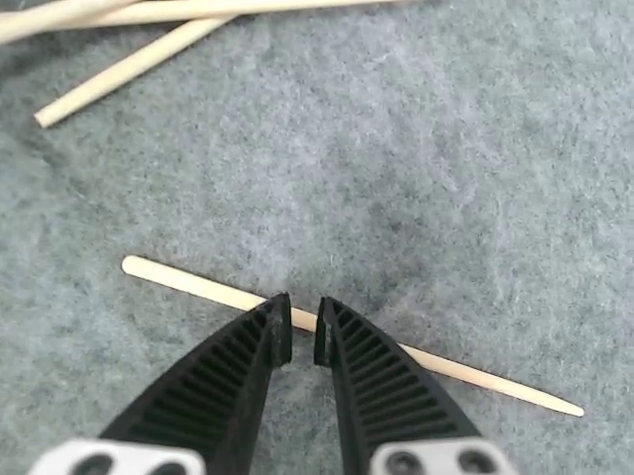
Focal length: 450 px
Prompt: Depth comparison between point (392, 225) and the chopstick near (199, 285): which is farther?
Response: Point (392, 225), by depth.

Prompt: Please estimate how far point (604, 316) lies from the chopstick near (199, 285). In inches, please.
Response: The distance is about 7.1 inches.

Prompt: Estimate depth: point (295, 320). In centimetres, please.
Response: Approximately 14.7 centimetres.

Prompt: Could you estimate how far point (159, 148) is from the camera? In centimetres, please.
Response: About 14.1 centimetres.

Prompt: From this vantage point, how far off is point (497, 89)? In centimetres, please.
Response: That's 19.9 centimetres.

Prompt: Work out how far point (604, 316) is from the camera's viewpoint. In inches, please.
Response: 8.0 inches.

